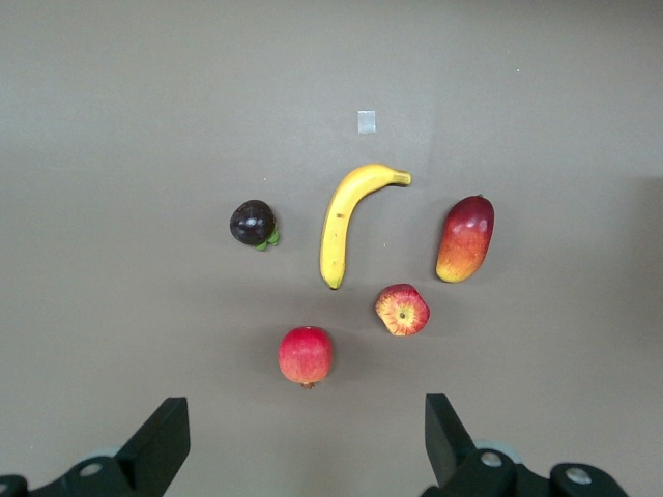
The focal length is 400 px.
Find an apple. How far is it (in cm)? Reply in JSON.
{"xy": [403, 309], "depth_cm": 52.8}
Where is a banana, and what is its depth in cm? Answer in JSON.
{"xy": [344, 220], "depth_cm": 54.1}
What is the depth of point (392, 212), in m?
0.572
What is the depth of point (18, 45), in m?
0.556
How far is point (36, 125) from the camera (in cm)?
57.1
